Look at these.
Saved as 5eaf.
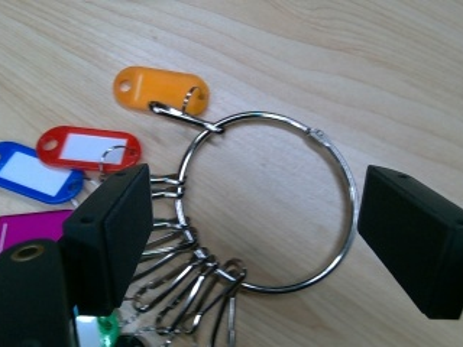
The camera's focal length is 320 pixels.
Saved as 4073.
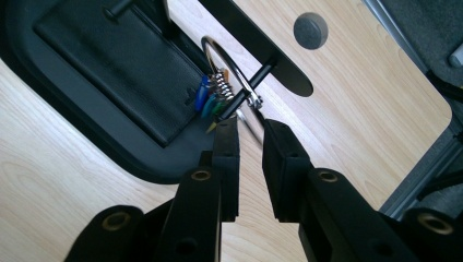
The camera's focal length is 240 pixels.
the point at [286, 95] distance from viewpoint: 31.4 centimetres.
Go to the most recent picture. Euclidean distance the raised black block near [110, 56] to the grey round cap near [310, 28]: 25.5 centimetres.
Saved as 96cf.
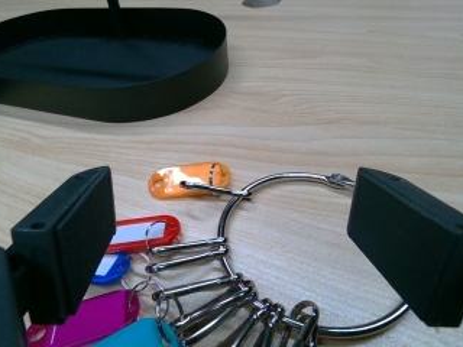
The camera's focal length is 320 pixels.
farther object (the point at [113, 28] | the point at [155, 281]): The point at [113, 28].
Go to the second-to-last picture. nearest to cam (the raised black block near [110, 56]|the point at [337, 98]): The raised black block near [110, 56].
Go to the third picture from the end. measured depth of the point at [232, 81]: 16.7 centimetres.
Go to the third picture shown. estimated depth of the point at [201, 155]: 20.2 centimetres.
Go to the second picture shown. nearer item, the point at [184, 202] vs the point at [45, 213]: The point at [184, 202].
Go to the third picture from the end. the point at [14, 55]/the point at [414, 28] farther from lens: The point at [414, 28].
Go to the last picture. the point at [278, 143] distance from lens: 20.5 centimetres.
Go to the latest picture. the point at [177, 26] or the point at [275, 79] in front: The point at [275, 79].
